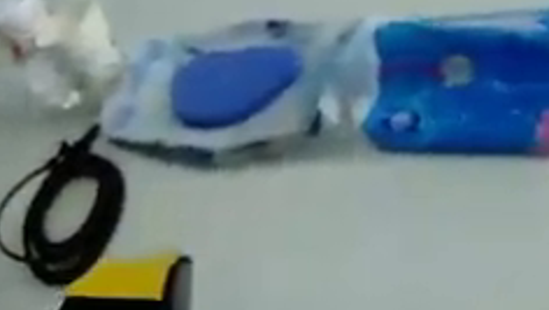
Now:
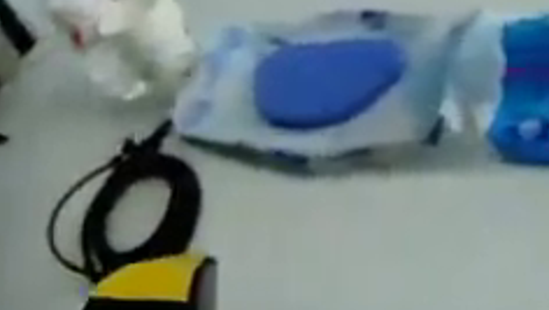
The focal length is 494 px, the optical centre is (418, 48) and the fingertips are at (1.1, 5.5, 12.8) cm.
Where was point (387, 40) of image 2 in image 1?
[286, 47]
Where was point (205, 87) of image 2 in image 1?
[130, 94]
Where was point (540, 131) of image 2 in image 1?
[410, 123]
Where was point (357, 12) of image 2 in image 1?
[263, 22]
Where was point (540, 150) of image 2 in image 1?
[410, 139]
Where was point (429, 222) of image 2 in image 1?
[311, 204]
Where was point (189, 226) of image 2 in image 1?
[114, 218]
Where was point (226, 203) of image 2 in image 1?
[147, 197]
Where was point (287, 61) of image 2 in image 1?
[200, 68]
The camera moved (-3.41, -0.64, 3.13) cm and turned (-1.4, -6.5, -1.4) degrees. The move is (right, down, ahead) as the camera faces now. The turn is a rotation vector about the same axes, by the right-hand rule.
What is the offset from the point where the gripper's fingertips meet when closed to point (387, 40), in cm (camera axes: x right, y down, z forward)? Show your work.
Match in image 1: (286, 47)
Lens distortion: too large to triangulate
Estimated depth ≈ 31.7 cm
Right of the camera = (x - centre x) · depth / focal length = (387 - 418) · 31.7 / 494 = -2.0 cm
Down from the camera = (y - centre y) · depth / focal length = (40 - 48) · 31.7 / 494 = -0.5 cm
Offset = (right, down, depth) - fingertips = (-2.0, -0.5, 31.7) - (1.1, 5.5, 12.8) = (-3.1, -6.0, 18.9) cm
Between the fingers? no
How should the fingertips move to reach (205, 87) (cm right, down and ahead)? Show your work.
Match in image 1: (130, 94)
Lens distortion: too large to triangulate
Estimated depth ≈ 33.4 cm
Right of the camera ≈ -15.4 cm
Down from the camera ≈ 2.8 cm
Offset = (right, down, depth) - fingertips = (-15.4, 2.8, 33.4) - (1.1, 5.5, 12.8) = (-16.5, -2.7, 20.6) cm
Between the fingers? no
